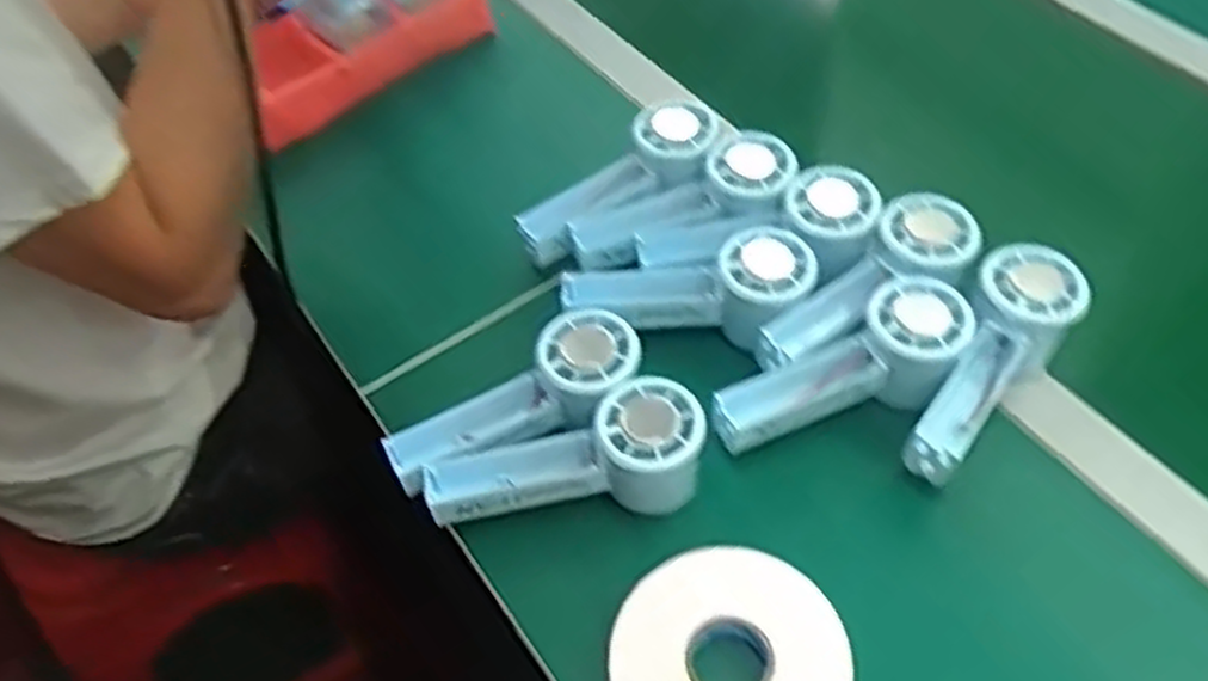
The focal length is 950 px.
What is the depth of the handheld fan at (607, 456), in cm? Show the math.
Opposite edges: (423, 469), (701, 454)
True span ≈ 15.0 cm
Apparent span = √((701 − 423)² + (469 − 454)²) = 278 px
Distance from the camera = focal length × true span ÷ apparent span = 950 × 15.0 ÷ 278 = 51.3 cm
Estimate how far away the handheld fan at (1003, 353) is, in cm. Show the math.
Opposite edges: (1071, 259), (904, 466)
True span ≈ 14.9 cm
Apparent span = √((1071 − 904)² + (466 − 259)²) = 266 px
Distance from the camera = focal length × true span ÷ apparent span = 950 × 14.9 ÷ 266 = 53.2 cm
